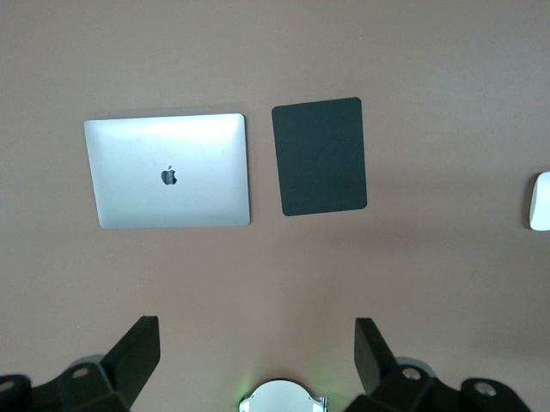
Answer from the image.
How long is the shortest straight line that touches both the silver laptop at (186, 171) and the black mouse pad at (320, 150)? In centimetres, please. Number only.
5.2

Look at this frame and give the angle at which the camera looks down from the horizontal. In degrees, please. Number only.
78

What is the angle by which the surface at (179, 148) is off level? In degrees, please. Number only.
1

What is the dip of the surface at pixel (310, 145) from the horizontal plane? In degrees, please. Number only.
0

